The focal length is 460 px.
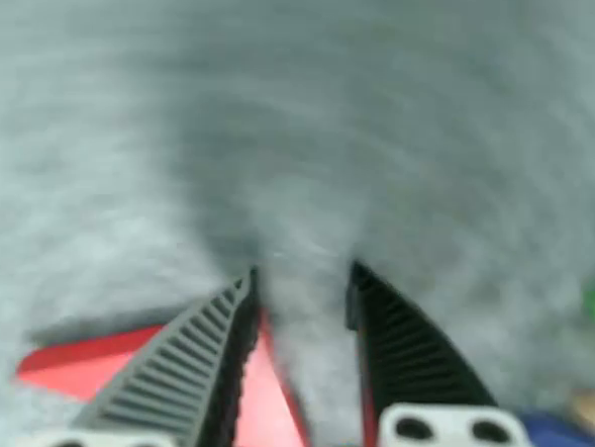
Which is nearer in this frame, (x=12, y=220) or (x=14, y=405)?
(x=12, y=220)

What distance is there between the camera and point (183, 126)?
3.82 inches

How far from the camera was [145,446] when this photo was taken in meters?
0.070

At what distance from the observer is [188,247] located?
112 mm

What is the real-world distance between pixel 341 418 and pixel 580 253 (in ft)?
0.291

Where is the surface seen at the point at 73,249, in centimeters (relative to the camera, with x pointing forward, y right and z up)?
(11.0, -5.4, -0.6)

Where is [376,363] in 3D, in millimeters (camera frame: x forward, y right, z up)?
(91, 16, -28)

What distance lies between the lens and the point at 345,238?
11.4 cm

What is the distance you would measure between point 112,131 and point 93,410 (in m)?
0.054

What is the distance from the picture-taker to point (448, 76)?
0.095 meters

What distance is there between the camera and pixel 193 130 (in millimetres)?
97

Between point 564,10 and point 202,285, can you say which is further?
point 202,285

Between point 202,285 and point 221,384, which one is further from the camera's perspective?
point 202,285

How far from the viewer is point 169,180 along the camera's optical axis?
0.103 meters

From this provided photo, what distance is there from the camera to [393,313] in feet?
0.340

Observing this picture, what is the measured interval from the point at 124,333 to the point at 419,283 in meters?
0.081

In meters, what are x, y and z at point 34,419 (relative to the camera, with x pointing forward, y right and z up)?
(0.138, -0.079, -0.059)

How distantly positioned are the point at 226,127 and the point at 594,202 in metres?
0.092

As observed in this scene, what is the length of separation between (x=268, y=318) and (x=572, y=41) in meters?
0.096

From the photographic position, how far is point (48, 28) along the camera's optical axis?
86mm

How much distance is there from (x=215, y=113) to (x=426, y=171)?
0.162 ft
